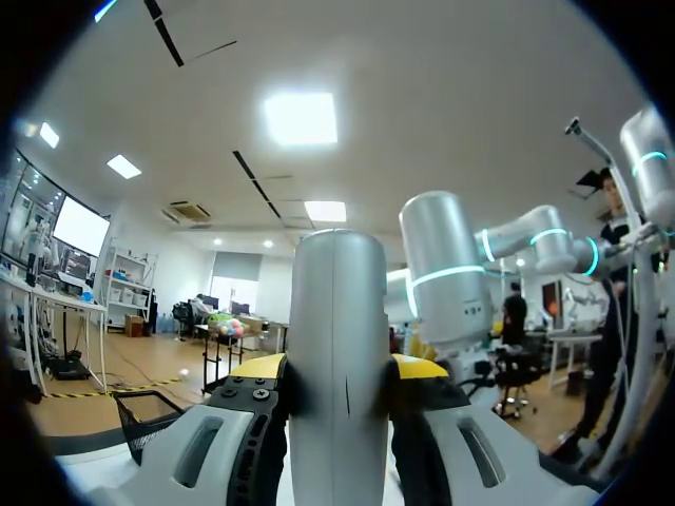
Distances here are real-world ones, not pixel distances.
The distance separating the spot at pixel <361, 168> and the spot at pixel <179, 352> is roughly 4.01 metres.
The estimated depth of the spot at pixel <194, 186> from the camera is 2.69 metres.
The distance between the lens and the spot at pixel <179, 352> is 2.82 metres.
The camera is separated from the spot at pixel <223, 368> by 2.49 metres.
